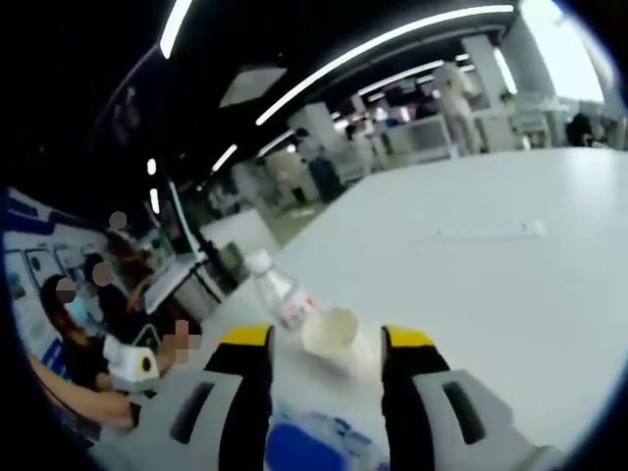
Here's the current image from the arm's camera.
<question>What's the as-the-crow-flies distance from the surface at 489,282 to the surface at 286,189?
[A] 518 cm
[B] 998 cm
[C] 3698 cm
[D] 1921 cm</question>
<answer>[A] 518 cm</answer>
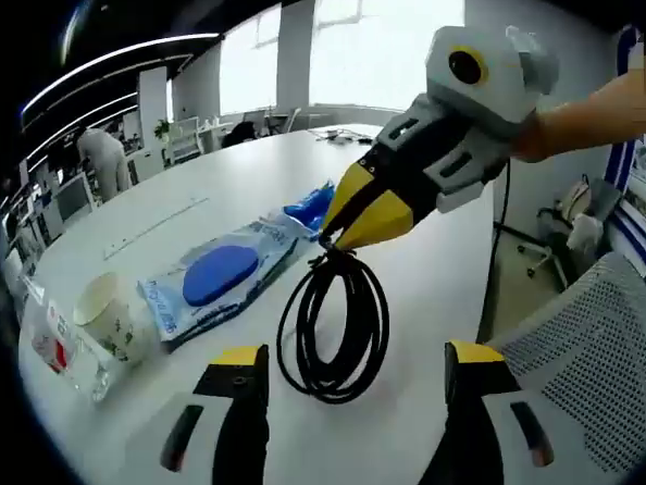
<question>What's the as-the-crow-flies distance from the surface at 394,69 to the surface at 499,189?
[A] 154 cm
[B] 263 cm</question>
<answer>[A] 154 cm</answer>
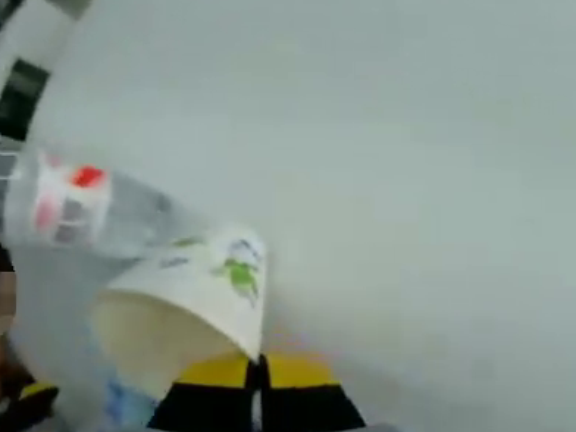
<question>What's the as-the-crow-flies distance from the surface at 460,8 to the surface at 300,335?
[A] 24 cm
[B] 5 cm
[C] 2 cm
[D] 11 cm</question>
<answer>[A] 24 cm</answer>
